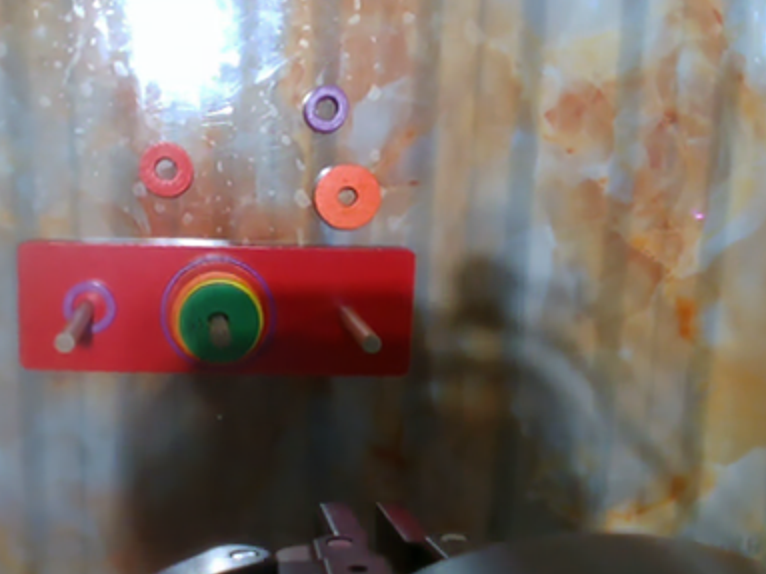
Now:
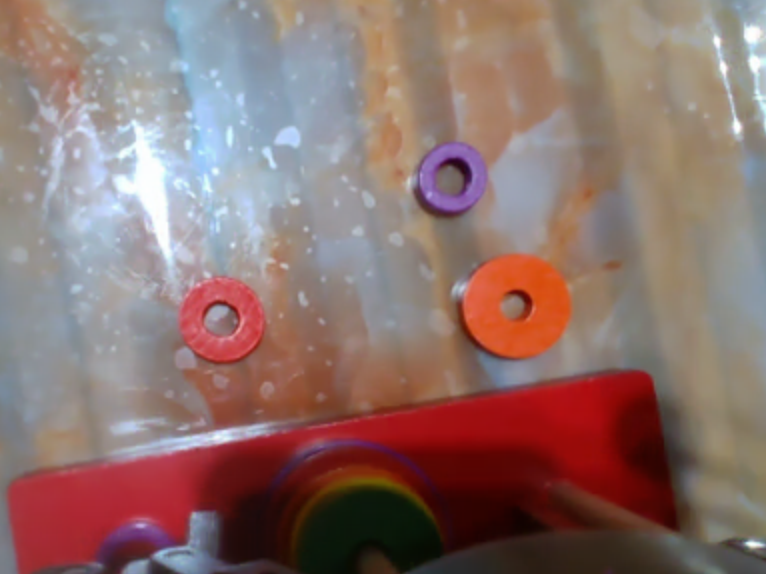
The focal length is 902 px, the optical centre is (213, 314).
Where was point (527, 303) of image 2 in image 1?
[355, 196]
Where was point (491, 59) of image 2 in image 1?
[370, 33]
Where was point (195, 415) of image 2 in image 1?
[139, 225]
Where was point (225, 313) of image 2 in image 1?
[169, 165]
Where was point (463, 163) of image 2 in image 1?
[335, 100]
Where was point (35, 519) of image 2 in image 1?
[30, 267]
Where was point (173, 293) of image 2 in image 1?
[139, 146]
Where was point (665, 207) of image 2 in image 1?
[456, 152]
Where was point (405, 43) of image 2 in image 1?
[318, 11]
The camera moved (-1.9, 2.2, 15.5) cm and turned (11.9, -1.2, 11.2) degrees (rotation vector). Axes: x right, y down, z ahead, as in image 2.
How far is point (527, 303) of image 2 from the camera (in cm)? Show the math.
Same point in image 1: (355, 196)
Lens distortion: small
Without the rotation = (355, 196) rotated by (-11.9, 1.2, -11.2) degrees = (366, 356)
Parallax in x = 366 − 527 = -161 px
Pixels from centre = 366 − 213 = 153 px
Depth = (focal length × move right − pixels from centre × move ahead) ÷ parallax = (902 × (-1.9) − 153 × 15.5) ÷ (-161) = (-1713.8 − 2371.5) ÷ (-161) = -4085.3 ÷ (-161) = 25.4 cm
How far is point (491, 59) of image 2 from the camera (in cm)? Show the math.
Same point in image 1: (370, 33)
Lens distortion: small
Without the rotation = (370, 33) rotated by (-11.9, 1.2, -11.2) degrees = (345, 202)
Parallax in x = 345 − 491 = -146 px
Pixels from centre = 345 − 213 = 132 px
Depth = (focal length × move right − pixels from centre × move ahead) ÷ parallax = (902 × (-1.9) − 132 × 15.5) ÷ (-146) = (-1713.8 − 2046) ÷ (-146) = -3759.8 ÷ (-146) = 25.8 cm
